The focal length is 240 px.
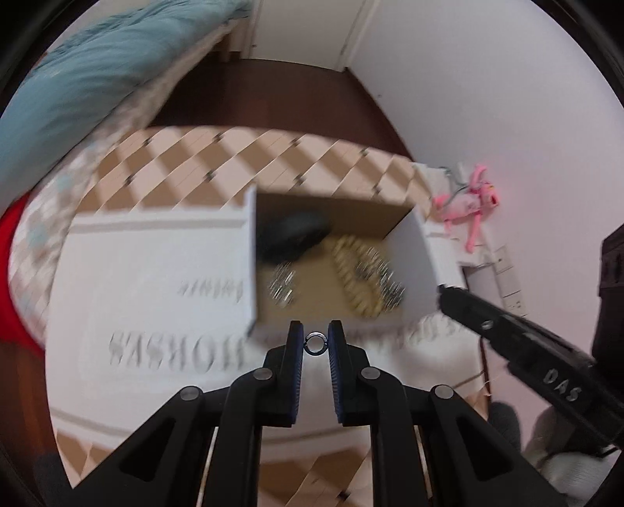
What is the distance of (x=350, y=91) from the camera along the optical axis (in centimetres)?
148.9

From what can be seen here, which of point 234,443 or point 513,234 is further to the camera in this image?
point 513,234

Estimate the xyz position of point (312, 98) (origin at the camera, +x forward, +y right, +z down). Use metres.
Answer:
(1.273, -0.009, -1.072)

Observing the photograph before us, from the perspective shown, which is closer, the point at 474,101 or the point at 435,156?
the point at 474,101

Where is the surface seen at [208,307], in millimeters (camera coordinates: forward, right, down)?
(210, -100, 41)

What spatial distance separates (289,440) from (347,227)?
0.761 ft

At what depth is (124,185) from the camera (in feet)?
0.760

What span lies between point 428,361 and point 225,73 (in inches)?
76.25

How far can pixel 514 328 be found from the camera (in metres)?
0.086

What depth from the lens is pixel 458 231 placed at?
76.3 cm

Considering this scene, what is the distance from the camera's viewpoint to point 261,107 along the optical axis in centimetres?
109.5

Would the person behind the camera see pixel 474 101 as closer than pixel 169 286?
No

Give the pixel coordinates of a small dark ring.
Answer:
[315, 344]

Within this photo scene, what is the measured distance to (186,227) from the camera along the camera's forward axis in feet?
0.775

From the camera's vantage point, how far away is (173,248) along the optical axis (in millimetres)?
222

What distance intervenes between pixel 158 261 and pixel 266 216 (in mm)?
124

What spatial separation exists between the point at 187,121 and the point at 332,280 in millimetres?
1174

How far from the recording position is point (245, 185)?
0.920ft
